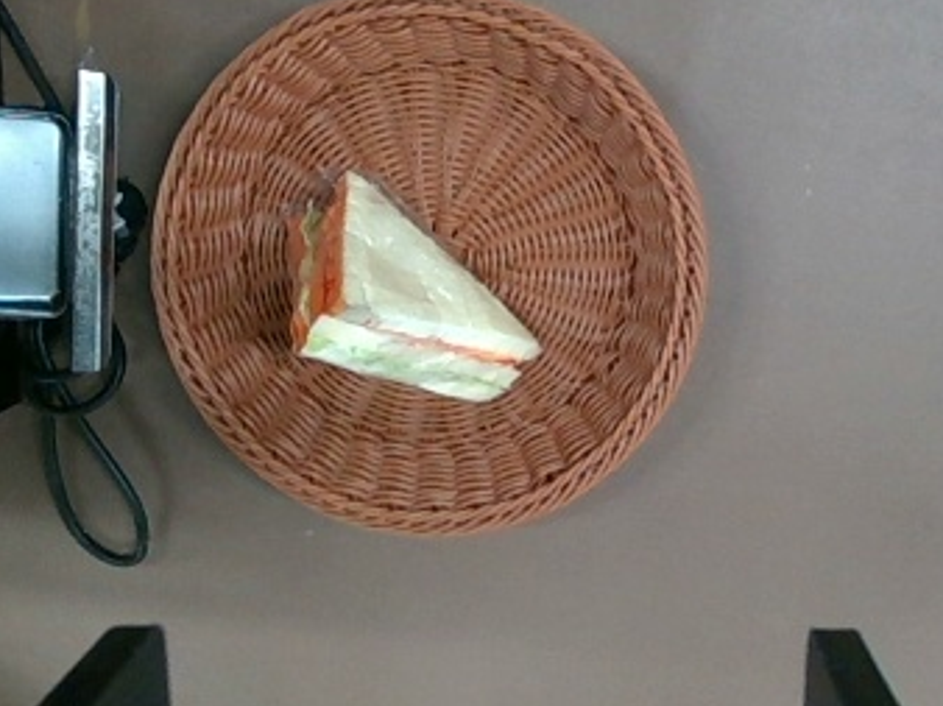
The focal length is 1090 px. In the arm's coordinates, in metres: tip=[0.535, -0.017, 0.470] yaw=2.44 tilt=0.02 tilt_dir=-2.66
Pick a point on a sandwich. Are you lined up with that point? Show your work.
Sandwich: at (400, 297)
Going straight down, the gripper lands at: (543, 275)
Error right in the image ≈ -0.068 m
Error up in the image ≈ 0.001 m
Image right, in the arm's axes = (cos(yaw), sin(yaw)) = (cos(2.44), sin(2.44)) = (-0.764, 0.645)
Image up, in the arm's axes = (-sin(yaw), cos(yaw)) = (-0.645, -0.764)
Move = error right × image right + error up × image up = -0.068 × (-0.764, 0.645) + 0.001 × (-0.645, -0.764) = (0.051, -0.045) m
Goal = tip + move = (0.535, -0.017) + (0.051, -0.045) = (0.586, -0.062) m
Length of the move = √(0.051² + (-0.045)²) = 0.068 m
Lined up (within 0.02 m)? 0.068 ≥ 0.02, so no
